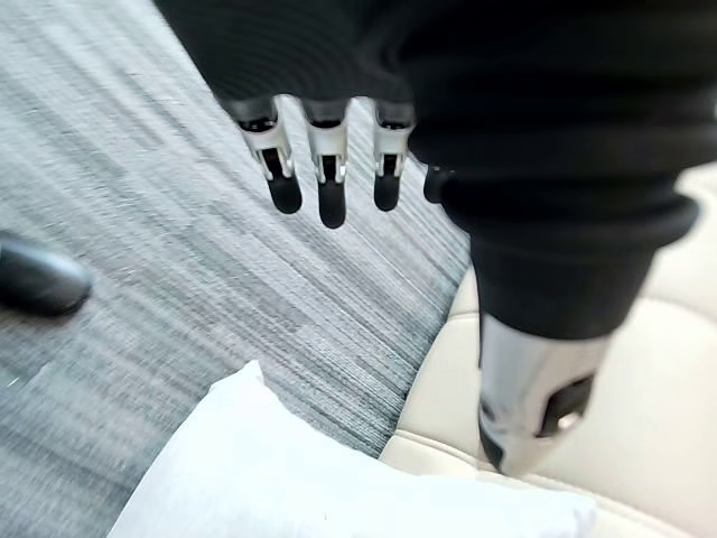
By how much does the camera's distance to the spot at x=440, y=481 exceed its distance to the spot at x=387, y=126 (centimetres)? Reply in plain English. Just about 9 cm.
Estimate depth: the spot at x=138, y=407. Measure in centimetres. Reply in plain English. It's 37 cm away.
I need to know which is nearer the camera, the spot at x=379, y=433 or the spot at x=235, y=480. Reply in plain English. The spot at x=235, y=480 sits closer.
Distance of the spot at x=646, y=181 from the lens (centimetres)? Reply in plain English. Roughly 5 cm from the viewpoint.
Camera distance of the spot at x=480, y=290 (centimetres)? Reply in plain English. Its depth is about 7 cm.
